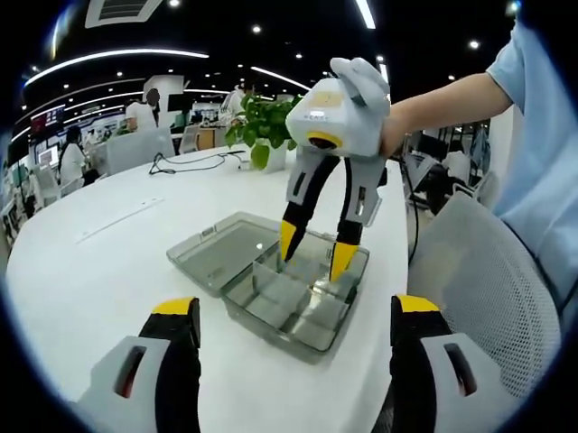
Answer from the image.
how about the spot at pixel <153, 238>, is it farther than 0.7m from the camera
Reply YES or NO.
NO

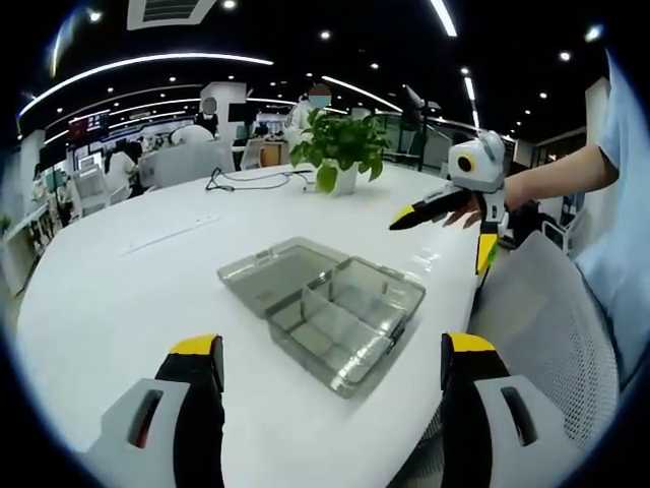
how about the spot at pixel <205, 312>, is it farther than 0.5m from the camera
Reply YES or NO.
NO

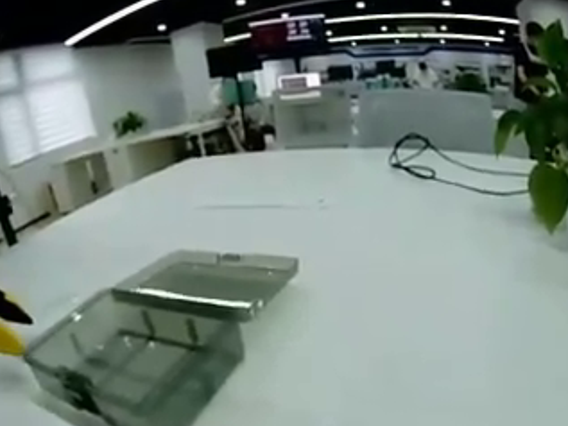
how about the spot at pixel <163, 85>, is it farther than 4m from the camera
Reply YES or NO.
YES

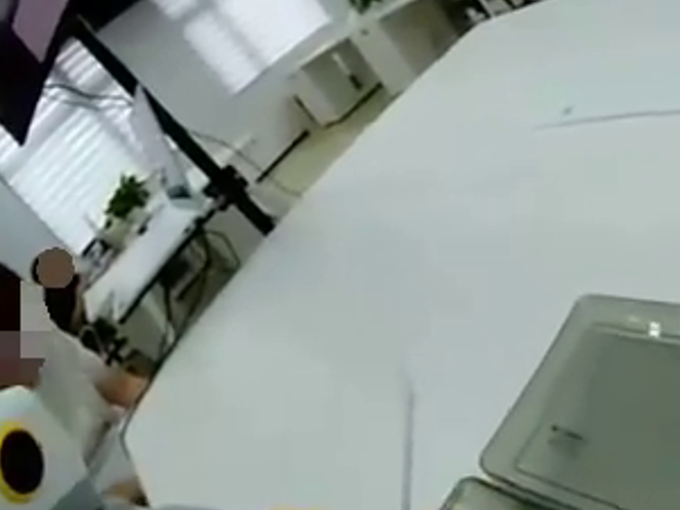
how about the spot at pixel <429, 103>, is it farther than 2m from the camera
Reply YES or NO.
NO

